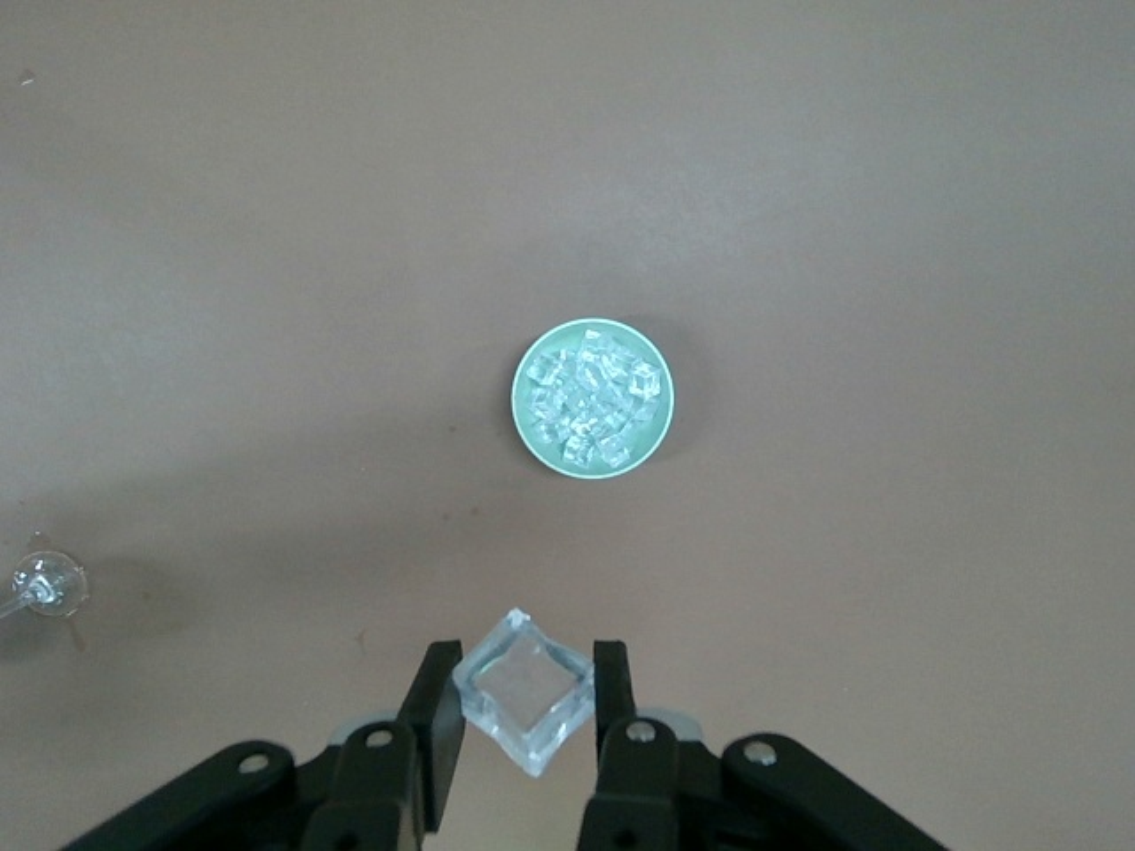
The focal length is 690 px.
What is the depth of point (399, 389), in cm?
61.9
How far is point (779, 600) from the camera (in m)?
0.652
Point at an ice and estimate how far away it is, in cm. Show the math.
Pixel: (525, 687)
Edges: (478, 645), (574, 730)
Apparent span = √((574 - 478)² + (730 - 645)²) = 128 px
Actual span ≈ 2.9 cm
Depth = focal length · actual span / apparent span = 690 · 2.9 / 128 = 15.6 cm
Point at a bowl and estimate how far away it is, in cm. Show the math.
Pixel: (564, 335)
Edges: (511, 398), (673, 398)
Apparent span = 673 - 511 = 162 px
Actual span ≈ 13.4 cm
Depth = focal length · actual span / apparent span = 690 · 13.4 / 162 = 57.1 cm
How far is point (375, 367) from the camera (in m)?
0.616
